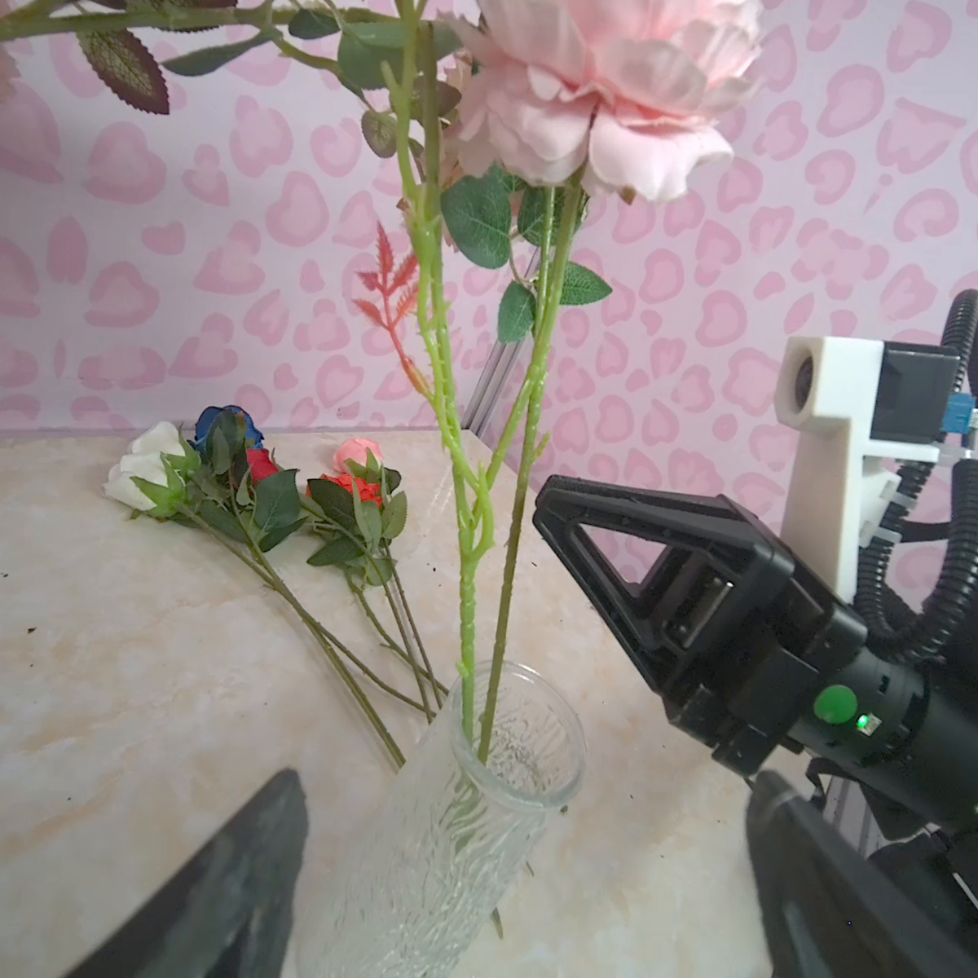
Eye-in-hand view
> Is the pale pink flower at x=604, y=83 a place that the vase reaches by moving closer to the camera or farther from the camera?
closer
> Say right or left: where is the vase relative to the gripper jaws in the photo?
left
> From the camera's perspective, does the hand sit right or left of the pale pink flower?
left
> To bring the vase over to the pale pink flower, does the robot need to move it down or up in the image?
up
